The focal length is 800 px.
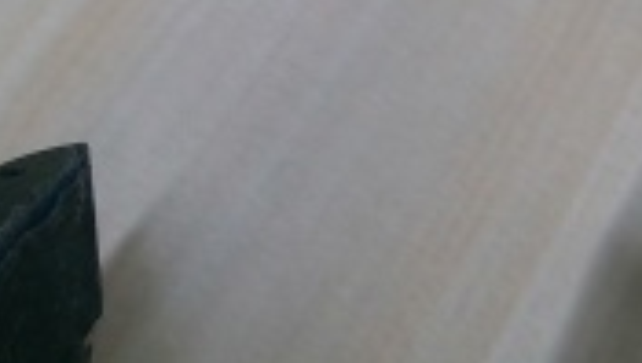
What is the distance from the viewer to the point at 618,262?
0.355 ft

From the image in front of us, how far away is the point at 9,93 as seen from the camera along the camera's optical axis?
0.119 metres

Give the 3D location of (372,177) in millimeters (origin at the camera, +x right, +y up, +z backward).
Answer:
(7, 1, -113)

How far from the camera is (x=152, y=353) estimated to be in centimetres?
10.5

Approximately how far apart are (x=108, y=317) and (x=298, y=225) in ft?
0.092

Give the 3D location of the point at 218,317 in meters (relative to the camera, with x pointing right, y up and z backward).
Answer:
(-0.013, -0.018, -0.106)

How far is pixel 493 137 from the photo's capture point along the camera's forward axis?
0.115 metres

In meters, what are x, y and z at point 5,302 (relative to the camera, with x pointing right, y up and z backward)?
(-0.028, -0.011, -0.070)

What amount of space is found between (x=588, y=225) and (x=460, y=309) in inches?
0.86

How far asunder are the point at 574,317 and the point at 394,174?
31 millimetres

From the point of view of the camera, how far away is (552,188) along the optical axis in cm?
11.2

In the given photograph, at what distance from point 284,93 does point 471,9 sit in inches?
1.28

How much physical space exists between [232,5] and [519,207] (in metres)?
0.053

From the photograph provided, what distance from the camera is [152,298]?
0.107 meters

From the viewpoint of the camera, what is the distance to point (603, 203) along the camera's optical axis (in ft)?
0.365

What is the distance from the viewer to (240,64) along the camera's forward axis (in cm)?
12.0

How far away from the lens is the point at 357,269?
0.355 ft

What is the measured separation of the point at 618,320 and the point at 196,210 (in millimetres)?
59
